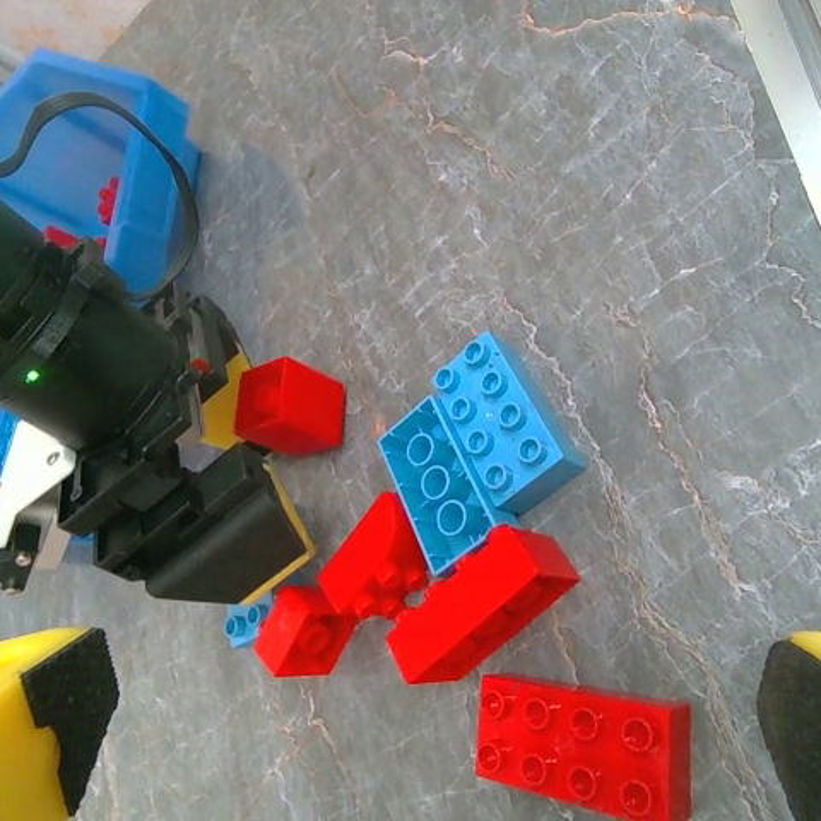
If I'm looking into the lens and want the red lego @ [599, 751] moved next to the blue lego @ [245, 620], do I move it to my left or right?
Right
If they were exactly equal in size, which would fill less of the frame: the red lego @ [599, 751] or the blue lego @ [245, 620]?
The blue lego
Pulled directly away from the camera, would the red lego @ [599, 751] lead the way ahead of the blue lego @ [245, 620]?
No
If the image is rotated 180 degrees, which side of the blue lego @ [245, 620] does the blue brick @ [515, 443] end up on: left or right?
Left
Of the two upright gridlines in a rule-of-thirds overlay, which one, right or left, is more distant from the red lego @ [599, 751]?
Left
